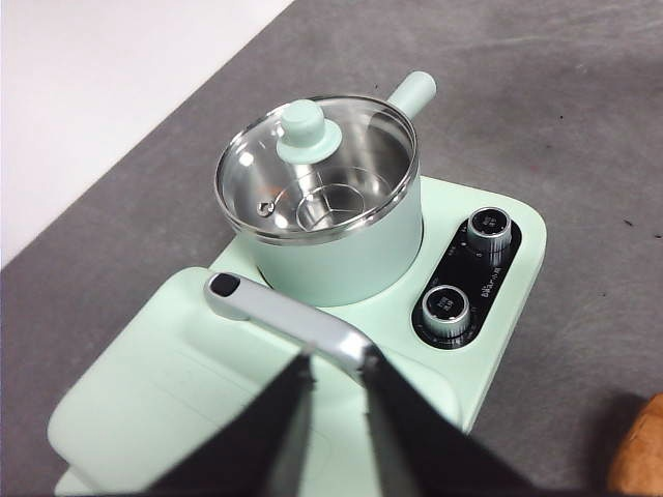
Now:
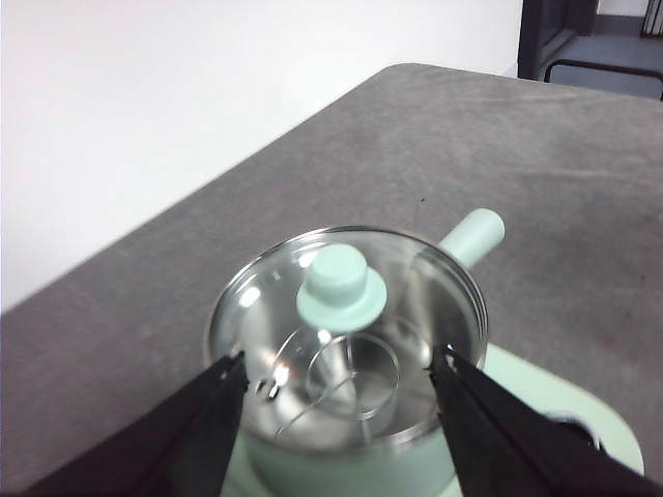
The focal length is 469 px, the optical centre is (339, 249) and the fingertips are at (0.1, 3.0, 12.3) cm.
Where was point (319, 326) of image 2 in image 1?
[295, 162]
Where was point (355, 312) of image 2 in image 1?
[319, 148]
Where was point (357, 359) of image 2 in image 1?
[333, 204]
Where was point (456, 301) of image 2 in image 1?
[395, 138]
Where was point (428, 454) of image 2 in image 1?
[384, 229]
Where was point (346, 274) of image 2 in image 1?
[308, 117]
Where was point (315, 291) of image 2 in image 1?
[288, 137]
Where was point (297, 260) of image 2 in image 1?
[276, 132]
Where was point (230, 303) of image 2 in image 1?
[232, 161]
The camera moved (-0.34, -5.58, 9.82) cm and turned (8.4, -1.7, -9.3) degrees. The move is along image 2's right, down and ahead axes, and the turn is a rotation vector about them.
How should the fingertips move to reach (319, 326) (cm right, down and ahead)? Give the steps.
In image 1: (295, 162)
Lens distortion: small
With the camera's turn undone = (295, 162) rotated by (-8.4, 1.7, 9.3) degrees = (318, 227)
Shift in y = 227 − 326 = -99 px
Pixels from centre = 227 − 249 = -22 px
Depth = (focal length × move down − pixels from centre × move ahead) / shift = (469 × (-5.58) − (-22) × 9.82) / (-99) = (-2617.02 − (-216.04)) / (-99) = -2400.98 / (-99) = 24.3 cm
Right of the camera = (x − centre x) × depth / focal length = (319 − 339) × 24.3 / 469 = -1.0 cm
Down from the camera = (y − centre y) × depth / focal length = (326 − 249) × 24.3 / 469 = 4.0 cm
From the fingertips = (right, down, depth) − fingertips = (-1.0, 4.0, 24.3) − (0.1, 3.0, 12.3) = (-1.1, 1.0, 12.0) cm
Would the fingertips close on that exact spot? no
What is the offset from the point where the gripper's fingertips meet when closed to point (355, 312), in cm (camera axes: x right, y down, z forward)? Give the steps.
In image 1: (319, 148)
Lens distortion: small
With the camera's turn undone = (319, 148) rotated by (-8.4, 1.7, 9.3) degrees = (344, 217)
Shift in y = 217 − 312 = -95 px
Pixels from centre = 217 − 249 = -32 px
Depth = (focal length × move down − pixels from centre × move ahead) / shift = (469 × (-5.58) − (-32) × 9.82) / (-95) = (-2617.02 − (-314.24)) / (-95) = -2302.78 / (-95) = 24.2 cm
Right of the camera = (x − centre x) × depth / focal length = (355 − 339) × 24.2 / 469 = 0.8 cm
Down from the camera = (y − centre y) × depth / focal length = (312 − 249) × 24.2 / 469 = 3.3 cm
From the fingertips = (right, down, depth) − fingertips = (0.8, 3.3, 24.2) − (0.1, 3.0, 12.3) = (0.7, 0.3, 11.9) cm
Would the fingertips close on that exact spot? no
